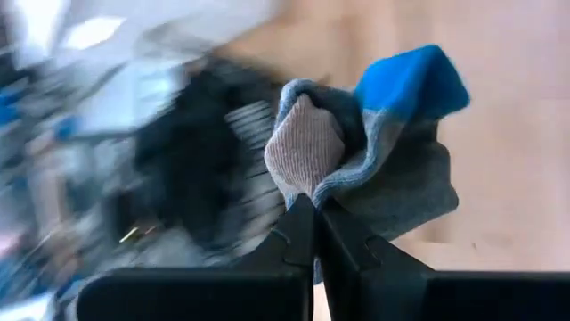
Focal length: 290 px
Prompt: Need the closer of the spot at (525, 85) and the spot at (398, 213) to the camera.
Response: the spot at (398, 213)

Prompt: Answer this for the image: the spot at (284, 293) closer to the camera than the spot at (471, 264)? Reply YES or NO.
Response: YES

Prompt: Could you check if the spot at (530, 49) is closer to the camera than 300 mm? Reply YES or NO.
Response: YES

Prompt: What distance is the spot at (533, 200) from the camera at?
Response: 208 mm

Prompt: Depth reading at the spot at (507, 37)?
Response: 203 mm

